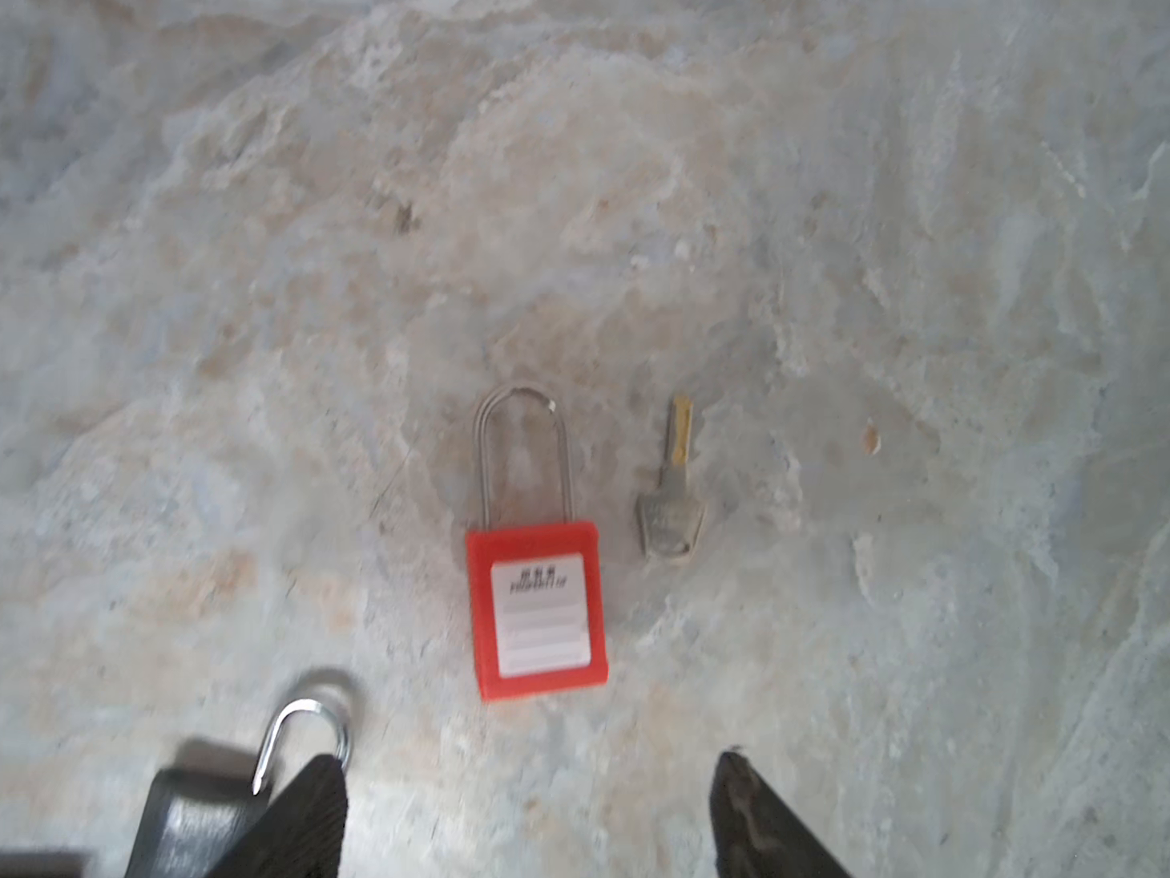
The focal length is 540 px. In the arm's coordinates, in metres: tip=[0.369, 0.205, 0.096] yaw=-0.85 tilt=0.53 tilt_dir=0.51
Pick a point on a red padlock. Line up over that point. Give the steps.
Red padlock: pixel (538, 610)
Spot straight below the gripper: (482, 674)
Offset right in the image ≈ 0.016 m
Offset up in the image ≈ 0.017 m
Image right, in the arm's axes = (cos(yaw), sin(yaw)) = (cos(-0.85), sin(-0.85)) = (0.660, -0.751)
Image up, in the arm's axes = (-sin(yaw), cos(yaw)) = (0.751, 0.660)
Move = offset right × image right + offset up × image up = 0.016 × (0.660, -0.751) + 0.017 × (0.751, 0.660) = (0.023, -0.001) m
Goal = tip + move = (0.369, 0.205) + (0.023, -0.001) = (0.392, 0.204) m
Length of the move = √(0.023² + (-0.001)²) = 0.023 m
Lined up already (within 0.02 m)? 0.023 ≥ 0.02, so no
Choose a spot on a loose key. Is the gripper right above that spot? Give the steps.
Loose key: pixel (671, 502)
Spot straight below the gripper: (482, 674)
Offset right in the image ≈ 0.064 m
Offset up in the image ≈ 0.046 m
Image right, in the arm's axes = (cos(yaw), sin(yaw)) = (cos(-0.85), sin(-0.85)) = (0.660, -0.751)
Image up, in the arm's axes = (-sin(yaw), cos(yaw)) = (0.751, 0.660)
Move = offset right × image right + offset up × image up = 0.064 × (0.660, -0.751) + 0.046 × (0.751, 0.660) = (0.077, -0.018) m
Goal = tip + move = (0.369, 0.205) + (0.077, -0.018) = (0.446, 0.187) m
Length of the move = √(0.077² + (-0.018)²) = 0.079 m
Lined up (within 0.02 m)? 0.079 ≥ 0.02, so no
